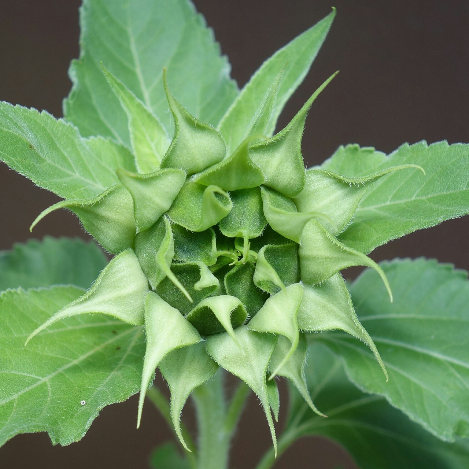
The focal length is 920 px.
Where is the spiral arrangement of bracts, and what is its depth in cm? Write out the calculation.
Location: (222, 250)
Opposite edges: (106, 70), (275, 445)
Apparent span = sqrt((275 - 106)^2 + (445 - 70)^2) = 411 px
True span ≈ 9.5 cm
Distance from the camera = focal length * true span / apparent span = 920 * 9.5 / 411 = 21.3 cm
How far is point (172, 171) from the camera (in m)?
0.210
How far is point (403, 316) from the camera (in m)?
0.283
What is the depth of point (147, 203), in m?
0.208
